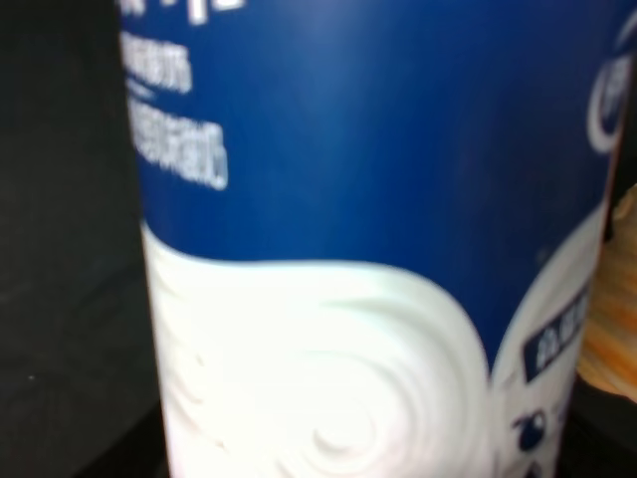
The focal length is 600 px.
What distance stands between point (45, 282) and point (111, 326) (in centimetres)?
4.1

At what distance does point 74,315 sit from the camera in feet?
1.030

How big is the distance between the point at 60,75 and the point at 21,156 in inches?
1.80

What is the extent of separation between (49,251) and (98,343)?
0.053 meters

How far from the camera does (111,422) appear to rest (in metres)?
0.317

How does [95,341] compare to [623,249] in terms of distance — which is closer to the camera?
[623,249]

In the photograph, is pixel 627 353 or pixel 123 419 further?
pixel 123 419

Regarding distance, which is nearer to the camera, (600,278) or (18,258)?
(600,278)

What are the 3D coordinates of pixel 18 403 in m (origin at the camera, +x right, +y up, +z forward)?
(-0.155, -0.087, 0.316)

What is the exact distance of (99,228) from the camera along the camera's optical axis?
1.023 ft

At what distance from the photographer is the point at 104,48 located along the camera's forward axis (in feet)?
1.009

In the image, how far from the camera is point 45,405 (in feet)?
1.038

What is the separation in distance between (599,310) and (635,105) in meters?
0.107

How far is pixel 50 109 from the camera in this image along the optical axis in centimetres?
30.9

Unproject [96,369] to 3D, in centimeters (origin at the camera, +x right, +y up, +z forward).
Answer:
(-11.5, -6.9, 31.6)

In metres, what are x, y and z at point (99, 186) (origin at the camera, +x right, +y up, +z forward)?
(-0.112, 0.025, 0.311)

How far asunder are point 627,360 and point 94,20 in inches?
11.96

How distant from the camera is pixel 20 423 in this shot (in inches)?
12.48

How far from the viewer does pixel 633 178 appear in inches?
12.09

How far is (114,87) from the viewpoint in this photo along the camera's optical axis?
1.012 feet

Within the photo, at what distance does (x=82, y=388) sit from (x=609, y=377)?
26.0 cm
